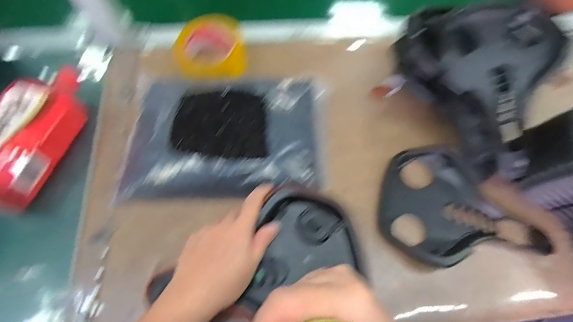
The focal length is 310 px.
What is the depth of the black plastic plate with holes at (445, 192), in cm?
43.9
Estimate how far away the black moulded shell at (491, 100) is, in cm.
46.0
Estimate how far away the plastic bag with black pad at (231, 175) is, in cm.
44.6
